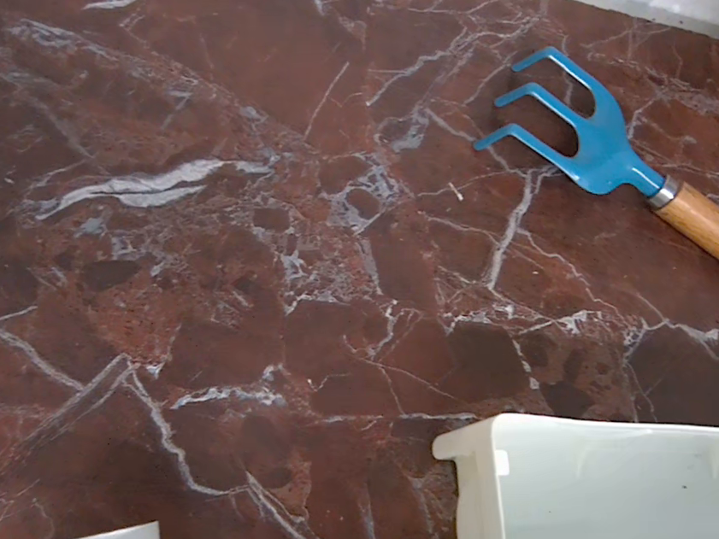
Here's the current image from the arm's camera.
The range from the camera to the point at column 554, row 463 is 313 millimeters.
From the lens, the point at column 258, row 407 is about 274 millimeters away.
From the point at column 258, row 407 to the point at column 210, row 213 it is 100 millimeters.
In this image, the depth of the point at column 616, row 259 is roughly 377 millimeters.
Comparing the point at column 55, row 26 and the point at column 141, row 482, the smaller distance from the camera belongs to the point at column 141, row 482.
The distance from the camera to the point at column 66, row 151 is 288 millimeters.
